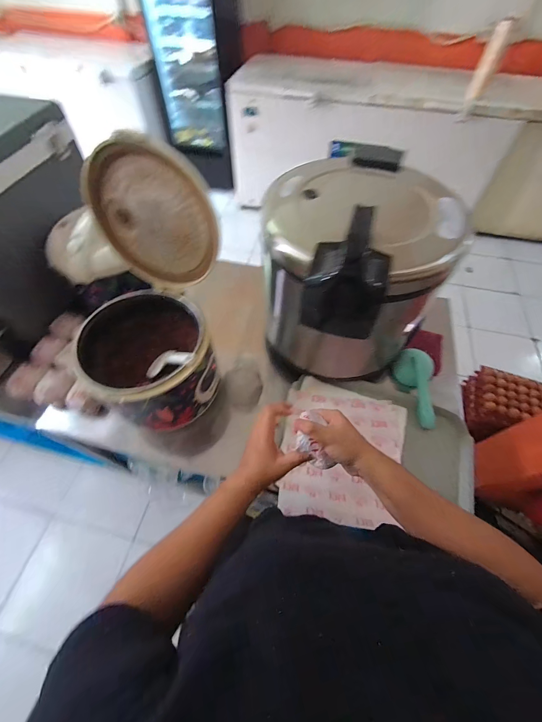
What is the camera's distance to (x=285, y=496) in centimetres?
54.5

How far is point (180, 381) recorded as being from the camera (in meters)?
0.50

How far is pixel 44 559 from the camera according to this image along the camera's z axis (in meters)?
1.31

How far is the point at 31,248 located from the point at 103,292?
0.17 metres

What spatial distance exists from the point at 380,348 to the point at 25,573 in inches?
68.77

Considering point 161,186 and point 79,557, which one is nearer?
point 161,186

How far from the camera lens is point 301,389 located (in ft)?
2.27

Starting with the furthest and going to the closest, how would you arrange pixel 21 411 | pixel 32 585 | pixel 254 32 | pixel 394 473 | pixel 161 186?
pixel 254 32 > pixel 32 585 > pixel 21 411 > pixel 161 186 > pixel 394 473

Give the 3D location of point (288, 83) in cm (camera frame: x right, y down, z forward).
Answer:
(11.6, -180.4, 185.3)

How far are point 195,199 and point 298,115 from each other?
2110 millimetres

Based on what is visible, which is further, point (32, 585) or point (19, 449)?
point (19, 449)

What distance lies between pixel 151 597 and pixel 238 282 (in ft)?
2.95

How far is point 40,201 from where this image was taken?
2.168 feet

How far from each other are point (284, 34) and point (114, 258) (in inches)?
90.86

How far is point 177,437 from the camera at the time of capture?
63.8cm

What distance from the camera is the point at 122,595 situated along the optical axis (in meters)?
0.31

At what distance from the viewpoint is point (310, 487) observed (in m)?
0.57

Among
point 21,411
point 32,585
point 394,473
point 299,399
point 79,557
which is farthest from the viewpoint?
point 79,557

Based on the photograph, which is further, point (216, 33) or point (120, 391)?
point (216, 33)

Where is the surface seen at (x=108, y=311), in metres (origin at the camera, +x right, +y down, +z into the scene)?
(-0.340, -0.104, 0.596)

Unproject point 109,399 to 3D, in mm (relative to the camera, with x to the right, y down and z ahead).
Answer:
(-281, 67, 496)

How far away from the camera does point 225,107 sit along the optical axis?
209.0 centimetres

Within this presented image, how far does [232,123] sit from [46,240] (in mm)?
2058
